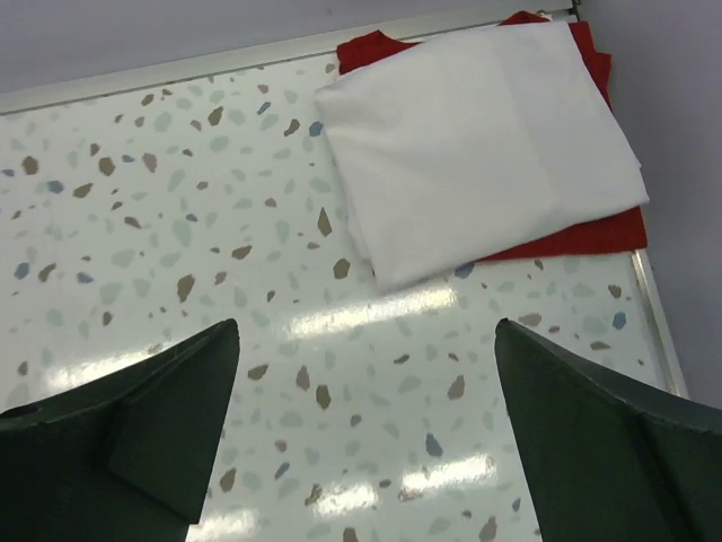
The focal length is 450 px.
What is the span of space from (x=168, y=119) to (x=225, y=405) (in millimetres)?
369

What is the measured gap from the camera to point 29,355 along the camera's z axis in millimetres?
383

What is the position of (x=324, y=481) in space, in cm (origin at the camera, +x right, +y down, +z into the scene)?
(-3.9, 17.2, 37.2)

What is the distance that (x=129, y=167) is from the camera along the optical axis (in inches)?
16.13

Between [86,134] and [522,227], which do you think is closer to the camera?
[522,227]

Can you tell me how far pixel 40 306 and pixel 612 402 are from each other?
18.02 inches

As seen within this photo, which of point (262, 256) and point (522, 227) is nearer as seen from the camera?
point (522, 227)

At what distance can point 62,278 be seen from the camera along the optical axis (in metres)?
0.394

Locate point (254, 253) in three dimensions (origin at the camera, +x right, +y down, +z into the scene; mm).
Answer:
(-104, -22, 400)

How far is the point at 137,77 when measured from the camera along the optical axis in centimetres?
42.4

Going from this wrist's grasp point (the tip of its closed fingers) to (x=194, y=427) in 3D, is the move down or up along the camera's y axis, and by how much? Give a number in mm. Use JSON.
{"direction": "down", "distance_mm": 20}

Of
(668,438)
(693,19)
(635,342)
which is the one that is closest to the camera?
(668,438)

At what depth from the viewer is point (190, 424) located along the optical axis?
109mm

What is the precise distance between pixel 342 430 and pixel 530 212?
9.34 inches

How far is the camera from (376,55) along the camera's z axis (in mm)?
416

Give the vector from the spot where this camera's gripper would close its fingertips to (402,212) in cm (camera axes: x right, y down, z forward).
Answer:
(2.7, -7.0, 20.5)

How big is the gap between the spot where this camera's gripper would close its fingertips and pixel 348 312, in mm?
245

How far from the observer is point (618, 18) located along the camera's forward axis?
414 mm

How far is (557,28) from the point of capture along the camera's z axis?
39.5 centimetres

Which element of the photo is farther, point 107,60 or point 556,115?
point 107,60

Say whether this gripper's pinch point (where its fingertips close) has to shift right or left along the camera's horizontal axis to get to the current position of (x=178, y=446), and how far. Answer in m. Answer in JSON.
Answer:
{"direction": "left", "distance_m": 0.043}

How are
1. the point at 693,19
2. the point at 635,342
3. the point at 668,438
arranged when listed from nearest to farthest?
the point at 668,438, the point at 693,19, the point at 635,342

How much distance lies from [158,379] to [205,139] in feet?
1.218

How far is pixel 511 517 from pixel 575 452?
332mm

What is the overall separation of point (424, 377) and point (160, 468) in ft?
1.016

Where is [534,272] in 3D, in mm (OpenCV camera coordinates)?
(148, -5, 401)

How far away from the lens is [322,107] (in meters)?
0.368
